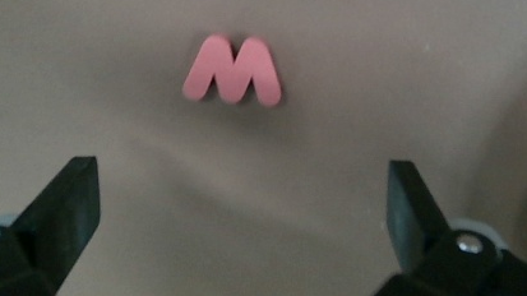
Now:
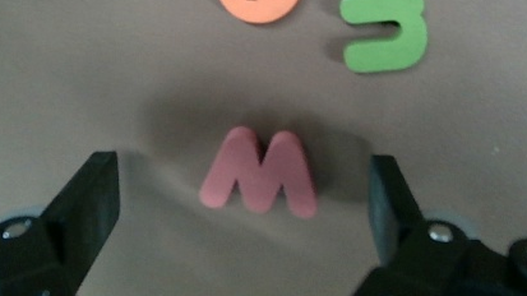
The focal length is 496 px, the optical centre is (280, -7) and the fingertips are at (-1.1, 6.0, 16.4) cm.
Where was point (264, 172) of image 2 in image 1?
[237, 69]
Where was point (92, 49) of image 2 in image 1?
out of view
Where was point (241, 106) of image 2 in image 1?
[217, 15]
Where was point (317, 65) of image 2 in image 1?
out of view
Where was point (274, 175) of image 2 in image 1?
[246, 72]
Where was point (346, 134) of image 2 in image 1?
[304, 36]
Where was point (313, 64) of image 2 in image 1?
out of view
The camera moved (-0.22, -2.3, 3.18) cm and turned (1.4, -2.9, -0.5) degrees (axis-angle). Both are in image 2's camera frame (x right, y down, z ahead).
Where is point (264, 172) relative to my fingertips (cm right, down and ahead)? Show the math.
In image 1: (237, 69)
Lens distortion: small
With the camera's turn undone = (237, 69) rotated by (-1.4, 2.9, 0.5) degrees = (261, 81)
Parallax in y = 81 - 172 = -91 px
Pixels from centre = 81 - (-7) = 88 px
Depth = (focal length * move down - pixels from centre * move ahead) / parallax = (496 * (-2.3) - 88 * 3.18) / (-91) = (-1140.8 - 279.84) / (-91) = -1420.64 / (-91) = 15.6 cm
Right of the camera = (x - centre x) * depth / focal length = (264 - 280) * 15.6 / 496 = -0.5 cm
Down from the camera = (y - centre y) * depth / focal length = (172 - (-7)) * 15.6 / 496 = 5.6 cm
From the fingertips = (right, down, depth) - fingertips = (-0.5, 5.6, 15.6) - (-1.1, 6.0, 16.4) = (0.6, -0.4, -0.8) cm
Between the fingers? yes
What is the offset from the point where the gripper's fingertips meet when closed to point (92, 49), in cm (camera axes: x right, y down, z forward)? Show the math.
In image 1: out of view, so can't triangulate
Depth: about 15.8 cm
Right of the camera = (x - centre x) * depth / focal length = (92 - 280) * 15.8 / 496 = -6.0 cm
Down from the camera = (y - centre y) * depth / focal length = (49 - (-7)) * 15.8 / 496 = 1.8 cm
From the fingertips = (right, down, depth) - fingertips = (-6.0, 1.8, 15.8) - (-1.1, 6.0, 16.4) = (-4.9, -4.2, -0.6) cm
Between the fingers? no
